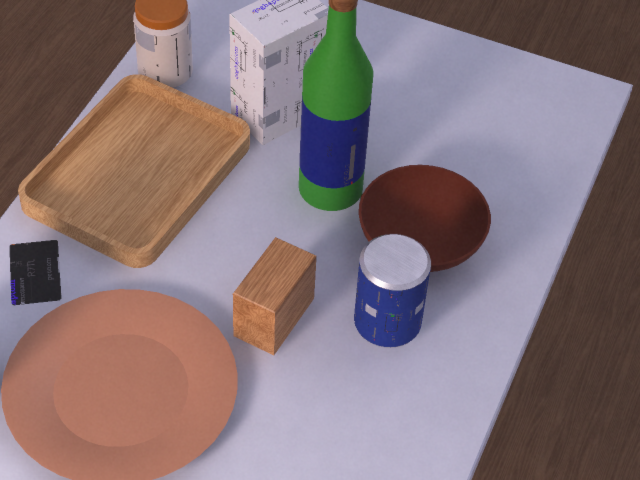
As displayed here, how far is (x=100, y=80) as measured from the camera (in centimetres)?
265.2

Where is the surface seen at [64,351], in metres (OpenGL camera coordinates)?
(-0.270, -0.118, -1.496)

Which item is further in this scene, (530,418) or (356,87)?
(530,418)

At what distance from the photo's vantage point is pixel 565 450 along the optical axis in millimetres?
2180

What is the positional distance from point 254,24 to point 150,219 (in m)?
0.252

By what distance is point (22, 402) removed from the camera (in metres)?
1.447

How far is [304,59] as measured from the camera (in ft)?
5.394

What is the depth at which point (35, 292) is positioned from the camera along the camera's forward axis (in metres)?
1.551

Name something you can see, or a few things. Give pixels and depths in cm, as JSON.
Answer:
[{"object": "box", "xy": [272, 62], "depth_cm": 160.9}, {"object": "tray", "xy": [135, 170], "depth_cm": 166.7}]

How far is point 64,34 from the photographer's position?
2.728 metres

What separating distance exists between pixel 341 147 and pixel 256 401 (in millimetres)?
298

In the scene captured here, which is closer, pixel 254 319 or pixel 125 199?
pixel 254 319

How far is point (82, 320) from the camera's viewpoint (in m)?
1.517

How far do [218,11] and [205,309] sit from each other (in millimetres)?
485

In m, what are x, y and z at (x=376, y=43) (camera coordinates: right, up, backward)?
(0.073, 0.254, -1.827)

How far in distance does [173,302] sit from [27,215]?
0.219 m

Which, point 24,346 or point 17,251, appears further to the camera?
point 17,251

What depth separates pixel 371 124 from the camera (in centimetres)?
173.4
